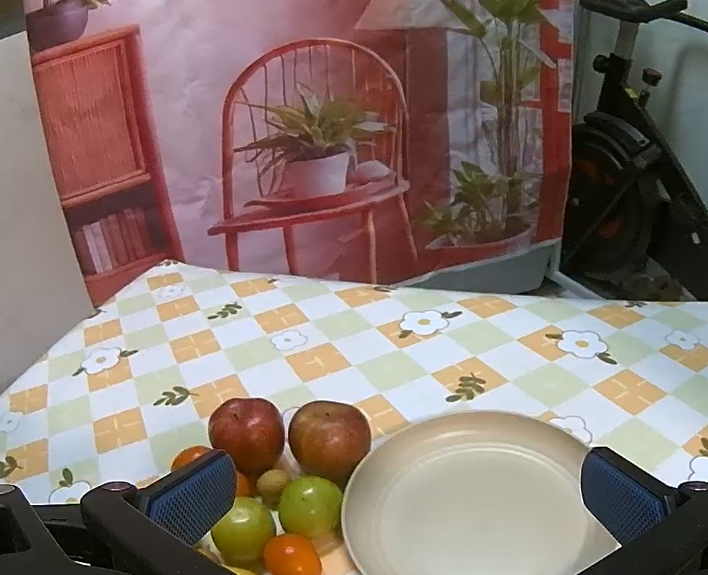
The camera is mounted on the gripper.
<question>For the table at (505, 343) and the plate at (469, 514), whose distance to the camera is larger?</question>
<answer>The table, it's more distant.</answer>
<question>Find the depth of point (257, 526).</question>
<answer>Point (257, 526) sits about 33.5 centimetres away.</answer>
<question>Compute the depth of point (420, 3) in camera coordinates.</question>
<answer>Maybe 104.2 centimetres.</answer>
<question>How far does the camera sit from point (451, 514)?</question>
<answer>I'd say 35.9 centimetres.</answer>
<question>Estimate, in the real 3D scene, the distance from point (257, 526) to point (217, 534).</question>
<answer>Around 3.1 centimetres, point to point.</answer>
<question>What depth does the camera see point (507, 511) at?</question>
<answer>The camera is 35.3 centimetres from point (507, 511).</answer>
